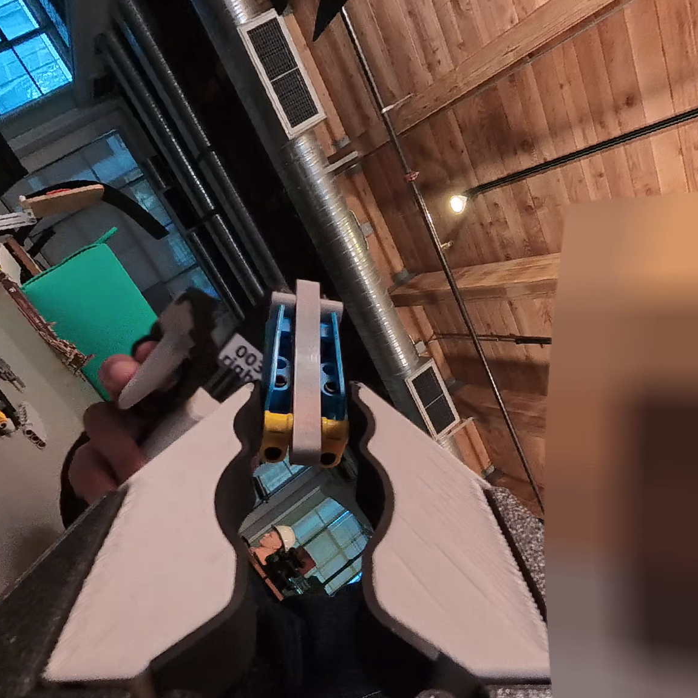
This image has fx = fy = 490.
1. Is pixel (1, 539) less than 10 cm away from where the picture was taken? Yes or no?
No
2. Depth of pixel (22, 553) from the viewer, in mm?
The depth is 249 mm.
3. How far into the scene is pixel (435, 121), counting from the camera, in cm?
Maybe 375.5 cm.
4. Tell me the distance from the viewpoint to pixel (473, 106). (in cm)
Roughly 345.8 cm.
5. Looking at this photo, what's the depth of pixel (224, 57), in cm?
Depth: 375.0 cm.
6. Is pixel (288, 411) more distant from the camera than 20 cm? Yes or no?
No
